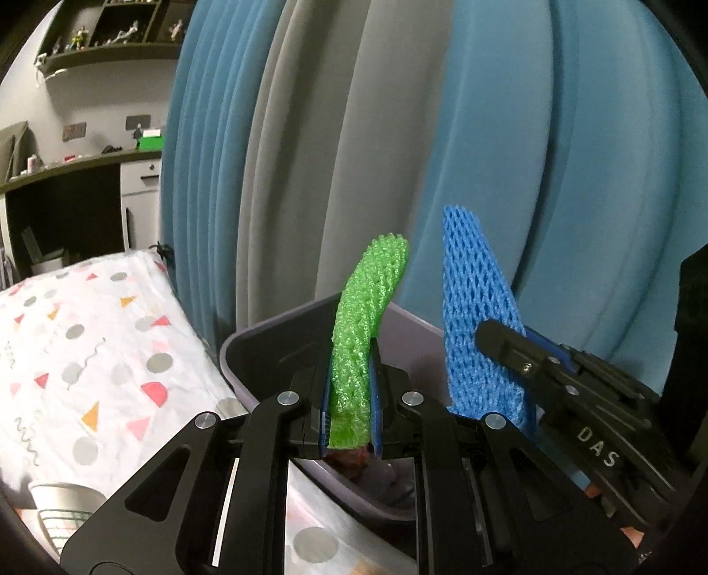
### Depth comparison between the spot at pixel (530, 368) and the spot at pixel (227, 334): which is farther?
spot at pixel (227, 334)

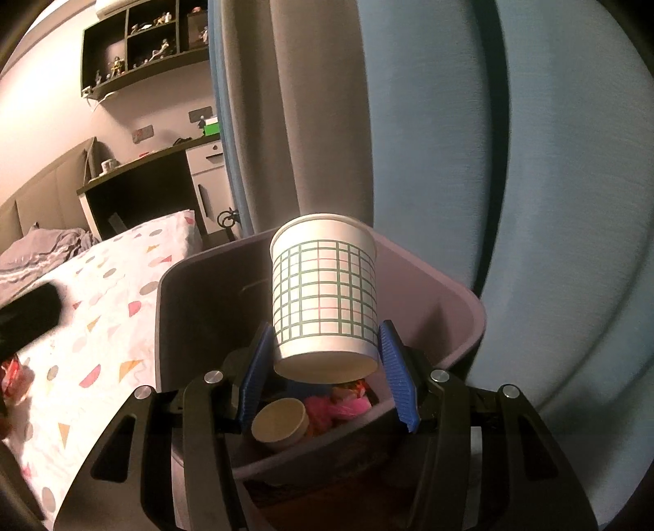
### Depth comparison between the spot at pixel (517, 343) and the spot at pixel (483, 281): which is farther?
spot at pixel (483, 281)

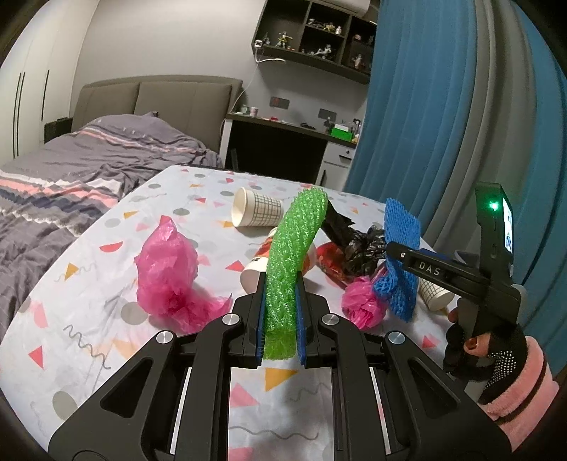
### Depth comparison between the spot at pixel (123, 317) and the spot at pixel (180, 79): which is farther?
spot at pixel (180, 79)

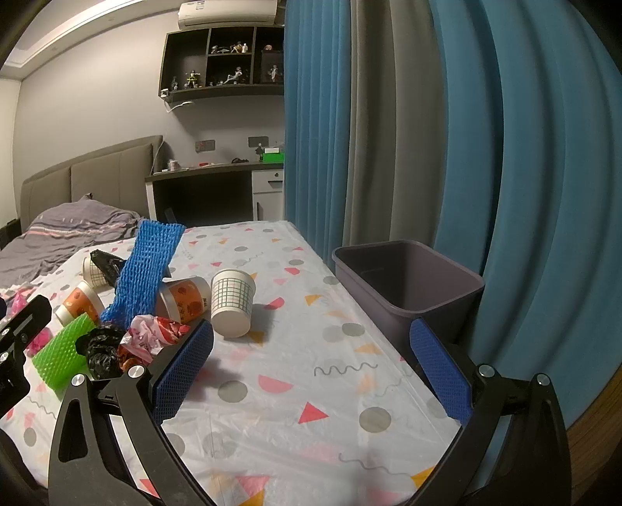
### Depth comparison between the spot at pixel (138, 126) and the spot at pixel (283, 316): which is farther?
spot at pixel (138, 126)

